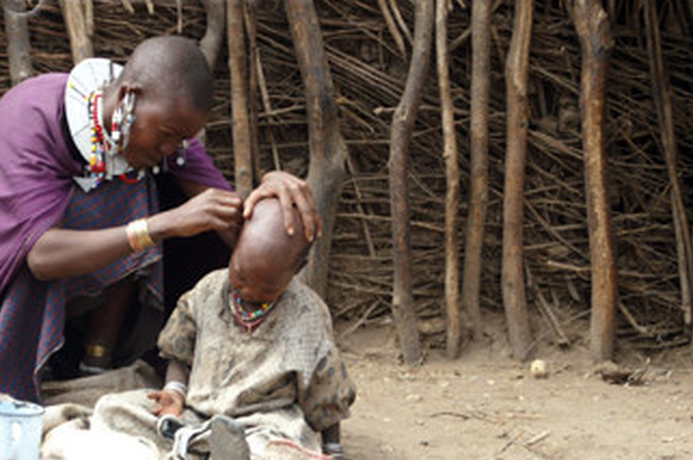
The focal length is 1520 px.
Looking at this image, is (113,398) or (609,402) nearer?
(113,398)

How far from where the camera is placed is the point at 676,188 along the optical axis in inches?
257

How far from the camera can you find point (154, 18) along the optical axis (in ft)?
20.8

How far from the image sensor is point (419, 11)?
248 inches

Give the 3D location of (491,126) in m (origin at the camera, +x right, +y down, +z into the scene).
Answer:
(0.61, -0.44, 6.51)

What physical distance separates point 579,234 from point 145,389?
2259 millimetres

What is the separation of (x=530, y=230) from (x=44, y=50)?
220 cm

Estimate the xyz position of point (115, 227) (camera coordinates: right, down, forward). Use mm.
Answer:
(-776, -7, 5059)

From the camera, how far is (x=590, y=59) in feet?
20.8

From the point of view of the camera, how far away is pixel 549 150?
6.49 meters

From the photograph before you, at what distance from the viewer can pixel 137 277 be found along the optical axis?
17.5 ft

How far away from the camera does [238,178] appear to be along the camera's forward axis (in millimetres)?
6346

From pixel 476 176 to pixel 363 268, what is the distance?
63cm

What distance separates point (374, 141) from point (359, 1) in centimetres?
59

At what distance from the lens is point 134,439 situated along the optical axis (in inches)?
181

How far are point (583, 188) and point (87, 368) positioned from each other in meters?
2.32

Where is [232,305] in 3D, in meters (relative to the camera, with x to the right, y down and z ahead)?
(-0.36, 0.24, 4.71)

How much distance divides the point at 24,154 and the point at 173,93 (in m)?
0.61

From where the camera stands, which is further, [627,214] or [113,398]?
[627,214]

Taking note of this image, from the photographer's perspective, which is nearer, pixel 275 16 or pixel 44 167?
pixel 44 167

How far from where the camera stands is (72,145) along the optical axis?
5.12m
